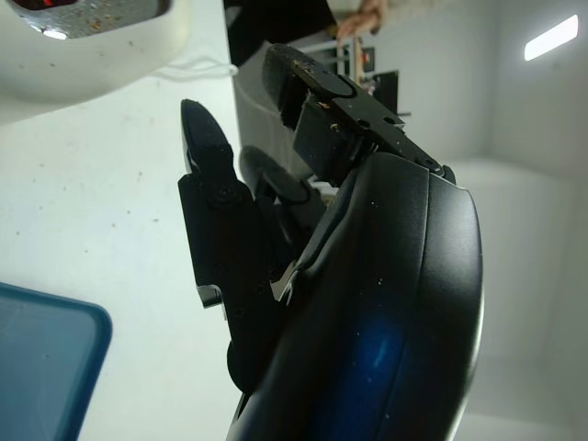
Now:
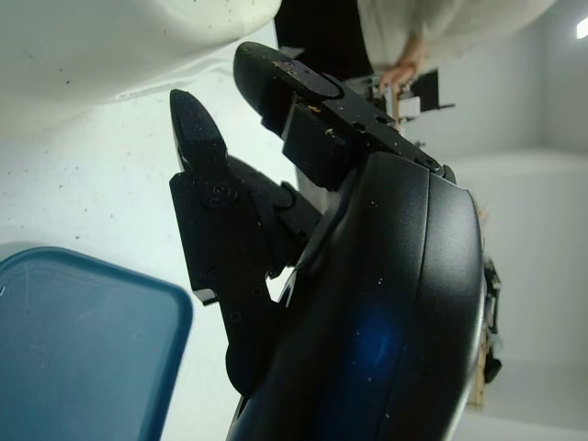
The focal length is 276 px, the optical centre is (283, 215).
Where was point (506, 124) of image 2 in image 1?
[458, 134]
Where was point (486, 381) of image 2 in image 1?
hidden
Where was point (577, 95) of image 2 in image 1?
[522, 112]
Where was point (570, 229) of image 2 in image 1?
[505, 234]
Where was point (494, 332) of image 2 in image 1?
hidden
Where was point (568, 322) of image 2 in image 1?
[499, 317]
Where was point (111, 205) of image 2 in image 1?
[17, 221]
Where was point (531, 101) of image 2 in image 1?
[481, 115]
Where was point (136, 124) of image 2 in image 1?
[51, 133]
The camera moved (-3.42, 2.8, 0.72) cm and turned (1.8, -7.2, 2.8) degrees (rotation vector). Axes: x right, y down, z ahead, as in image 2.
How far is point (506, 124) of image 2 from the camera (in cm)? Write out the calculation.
In image 1: (458, 134)
Lens distortion: small
Corrected for the turn = (458, 134) rotated by (-1.8, 7.2, -2.8) degrees = (505, 126)
Shift in y = 126 - 124 = 2 px, too small to triangulate
Estimated depth ≈ 291.7 cm
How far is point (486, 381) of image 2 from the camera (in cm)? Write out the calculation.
In image 1: hidden, so can't triangulate
Estimated depth ≈ 248.6 cm
